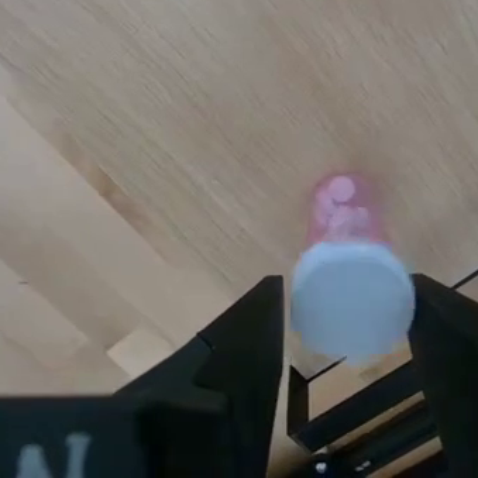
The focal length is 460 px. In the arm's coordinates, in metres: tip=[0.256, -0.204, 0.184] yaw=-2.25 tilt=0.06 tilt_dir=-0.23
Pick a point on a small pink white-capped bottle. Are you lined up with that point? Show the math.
Small pink white-capped bottle: at (347, 284)
Where the gripper would land: (345, 301)
Offset right in the picture ≈ 0.000 m
Offset up in the picture ≈ 0.010 m
Picture right, in the arm's axes = (cos(yaw), sin(yaw)) = (cos(-2.25), sin(-2.25)) = (-0.628, -0.778)
Picture up, in the arm's axes = (-sin(yaw), cos(yaw)) = (0.778, -0.628)
Move = offset right * picture right + offset up * picture up = 0.000 * (-0.628, -0.778) + 0.010 * (0.778, -0.628) = (0.008, -0.006) m
New position = tip + move = (0.256, -0.204) + (0.008, -0.006) = (0.264, -0.210) m
Distance to move = sqrt(0.008^2 + (-0.006)^2) = 0.010 m
Lined up (within 0.02 m)? 0.010 < 0.02, so yes
